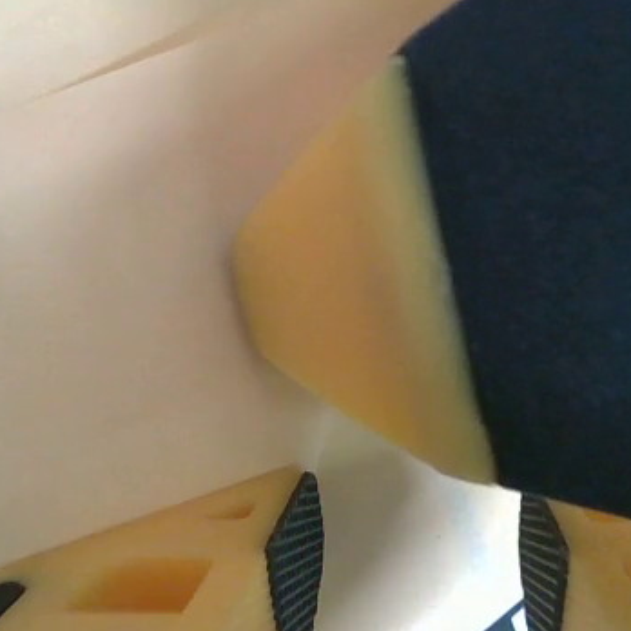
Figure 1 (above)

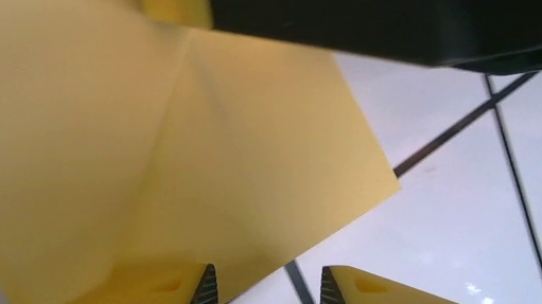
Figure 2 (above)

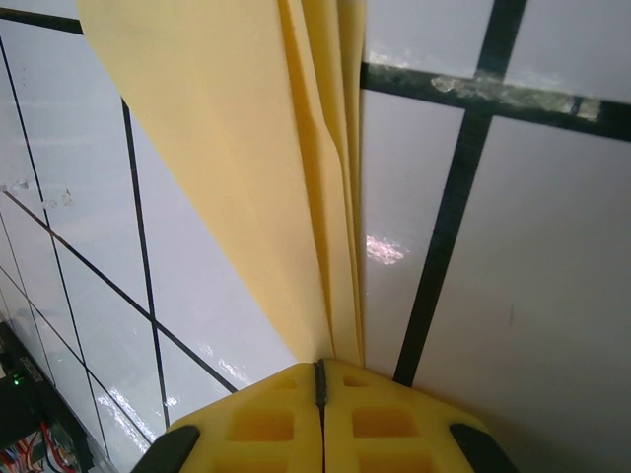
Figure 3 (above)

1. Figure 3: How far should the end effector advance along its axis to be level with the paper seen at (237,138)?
0.012 m
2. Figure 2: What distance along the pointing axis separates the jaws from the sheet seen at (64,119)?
0.013 m
